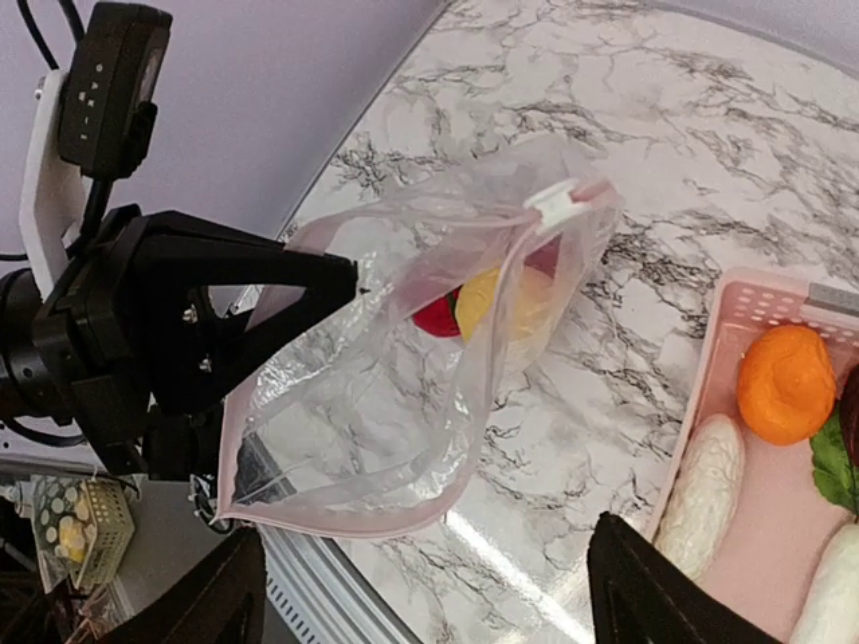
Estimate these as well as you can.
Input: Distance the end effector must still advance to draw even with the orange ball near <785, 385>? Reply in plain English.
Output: The orange ball near <785, 385> lies ahead of the gripper tips, along the gripper axis, by 12.9 cm.
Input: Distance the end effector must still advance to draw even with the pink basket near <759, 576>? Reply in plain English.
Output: The pink basket near <759, 576> lies ahead of the gripper tips, along the gripper axis, by 7.2 cm.
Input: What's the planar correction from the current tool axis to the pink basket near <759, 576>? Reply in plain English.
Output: To line the gripper up with the pink basket near <759, 576> in its own frame, it should move 25.5 cm right and 19.3 cm down.
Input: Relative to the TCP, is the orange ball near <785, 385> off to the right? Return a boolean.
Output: true
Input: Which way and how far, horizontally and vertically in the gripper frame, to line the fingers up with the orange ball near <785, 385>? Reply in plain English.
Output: The sideways and vertical offset from the gripper's axis to the orange ball near <785, 385> is 24.0 cm right and 5.5 cm down.
